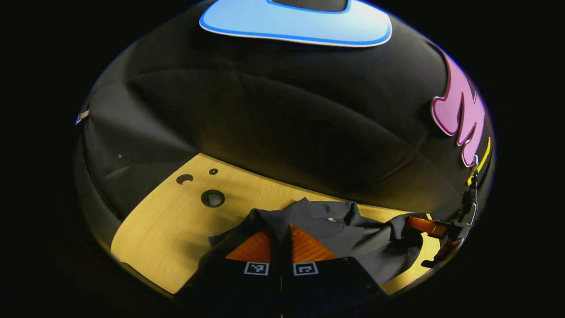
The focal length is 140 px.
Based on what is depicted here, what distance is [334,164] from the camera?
0.26m

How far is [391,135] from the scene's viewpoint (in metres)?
0.17

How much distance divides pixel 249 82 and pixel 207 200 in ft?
0.91

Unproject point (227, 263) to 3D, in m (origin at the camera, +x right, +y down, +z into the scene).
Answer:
(-0.034, 0.072, 0.063)

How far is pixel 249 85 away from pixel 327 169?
22.4cm

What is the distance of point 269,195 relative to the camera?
337 millimetres

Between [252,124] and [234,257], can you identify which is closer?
[234,257]

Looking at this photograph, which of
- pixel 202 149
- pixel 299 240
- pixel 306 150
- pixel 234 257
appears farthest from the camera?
pixel 202 149

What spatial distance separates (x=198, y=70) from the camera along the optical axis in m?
0.15

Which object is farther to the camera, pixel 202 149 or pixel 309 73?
pixel 202 149

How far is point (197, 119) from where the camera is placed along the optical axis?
9.58 inches

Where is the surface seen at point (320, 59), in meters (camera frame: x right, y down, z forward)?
(0.046, -0.140, 0.122)

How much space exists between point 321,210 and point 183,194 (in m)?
0.33

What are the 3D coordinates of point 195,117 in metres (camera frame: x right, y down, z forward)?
(-0.181, -0.107, 0.241)

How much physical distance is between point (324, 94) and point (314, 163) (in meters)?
0.15

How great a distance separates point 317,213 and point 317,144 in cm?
18.4

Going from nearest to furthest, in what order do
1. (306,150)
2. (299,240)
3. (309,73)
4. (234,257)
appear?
1. (234,257)
2. (299,240)
3. (309,73)
4. (306,150)

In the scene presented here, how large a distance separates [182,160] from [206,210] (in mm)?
235

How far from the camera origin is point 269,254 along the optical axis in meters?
0.08

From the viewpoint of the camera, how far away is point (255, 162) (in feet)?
1.05

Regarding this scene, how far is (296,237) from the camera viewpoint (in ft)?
0.35

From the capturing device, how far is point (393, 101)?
133 mm
